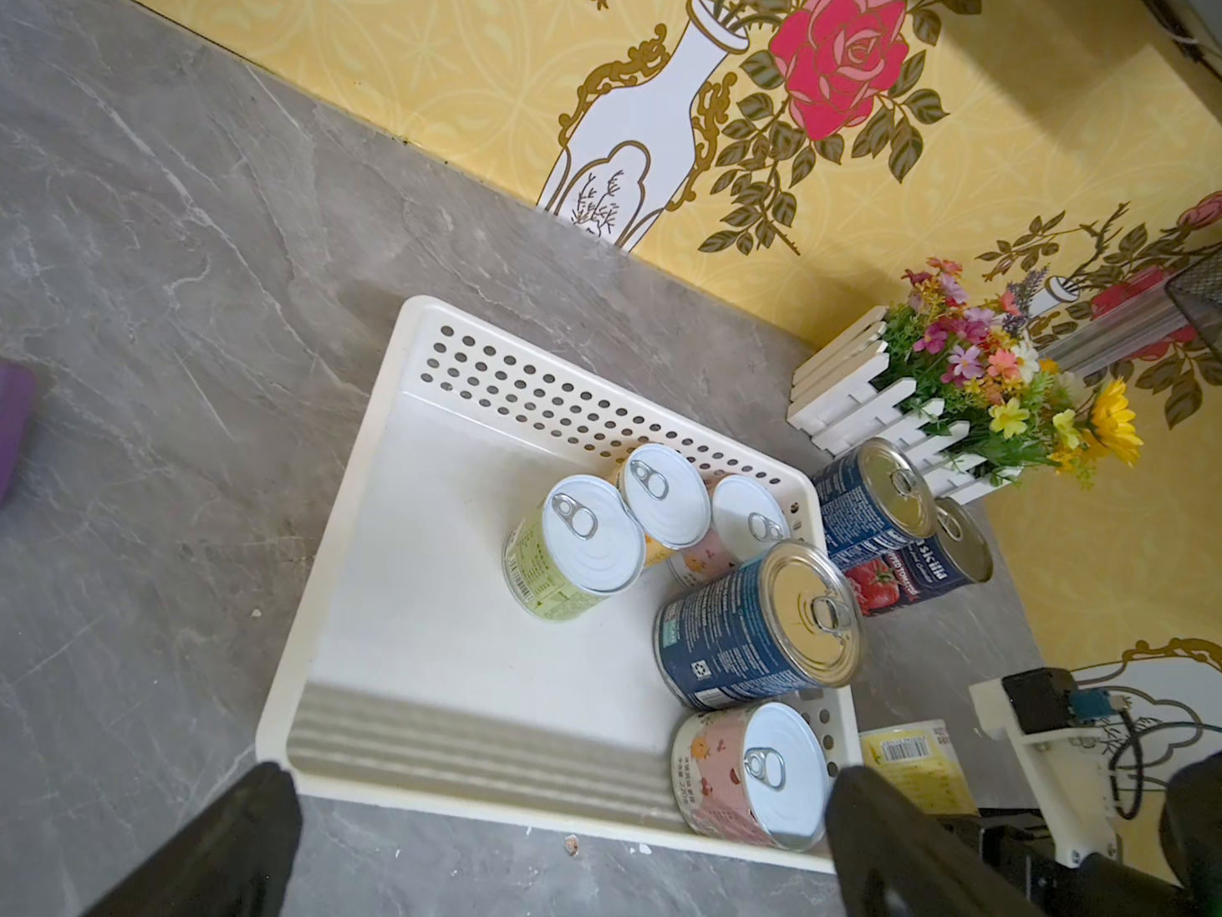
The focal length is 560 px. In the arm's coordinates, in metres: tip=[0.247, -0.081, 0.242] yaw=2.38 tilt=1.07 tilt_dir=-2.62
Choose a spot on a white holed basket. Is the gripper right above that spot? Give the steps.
White holed basket: at (314, 599)
Going straight down, the gripper lands at: (331, 819)
Error right in the image ≈ -0.034 m
Error up in the image ≈ 0.077 m
Image right, in the arm's axes = (cos(yaw), sin(yaw)) = (cos(2.38), sin(2.38)) = (-0.724, 0.690)
Image up, in the arm's axes = (-sin(yaw), cos(yaw)) = (-0.690, -0.724)
Move = error right × image right + error up × image up = -0.034 × (-0.724, 0.690) + 0.077 × (-0.690, -0.724) = (-0.029, -0.079) m
Goal = tip + move = (0.247, -0.081) + (-0.029, -0.079) = (0.218, -0.160) m
Distance to move = √((-0.029)² + (-0.079)²) = 0.084 m
Lined up (within 0.02 m)? 0.084 ≥ 0.02, so no
